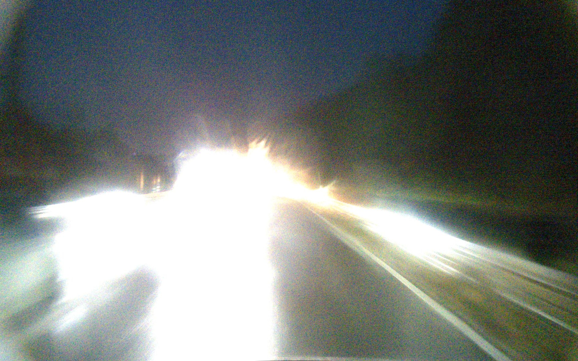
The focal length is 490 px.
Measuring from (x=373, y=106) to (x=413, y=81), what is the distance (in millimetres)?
21474

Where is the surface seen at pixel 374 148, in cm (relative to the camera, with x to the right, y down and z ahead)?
(503, -175, 3029)

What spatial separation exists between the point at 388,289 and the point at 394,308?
95cm

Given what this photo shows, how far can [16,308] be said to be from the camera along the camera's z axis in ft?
15.2

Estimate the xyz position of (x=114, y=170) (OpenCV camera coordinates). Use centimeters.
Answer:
(-710, -28, 1929)

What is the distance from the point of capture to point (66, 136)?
52.3 ft

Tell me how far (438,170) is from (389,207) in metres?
3.26

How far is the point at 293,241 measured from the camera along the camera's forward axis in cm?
1225

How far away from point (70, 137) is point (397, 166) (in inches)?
741

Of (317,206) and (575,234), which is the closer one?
(575,234)

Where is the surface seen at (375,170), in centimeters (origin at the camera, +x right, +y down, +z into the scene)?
(569, -47, 3394)

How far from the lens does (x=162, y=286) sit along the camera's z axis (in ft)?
22.7

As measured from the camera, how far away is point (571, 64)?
26203 mm

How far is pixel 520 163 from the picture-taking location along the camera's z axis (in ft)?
47.2

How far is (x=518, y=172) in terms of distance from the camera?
543 inches

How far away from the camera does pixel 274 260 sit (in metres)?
9.50

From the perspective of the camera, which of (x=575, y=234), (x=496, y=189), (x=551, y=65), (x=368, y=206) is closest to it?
(x=575, y=234)

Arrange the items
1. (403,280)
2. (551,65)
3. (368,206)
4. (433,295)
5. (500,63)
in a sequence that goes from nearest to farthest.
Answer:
(433,295) < (403,280) < (368,206) < (500,63) < (551,65)

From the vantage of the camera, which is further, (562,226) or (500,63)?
(500,63)

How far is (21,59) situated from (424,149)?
18352 mm

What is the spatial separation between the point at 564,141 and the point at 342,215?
8.02m

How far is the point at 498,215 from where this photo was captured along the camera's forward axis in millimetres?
11337
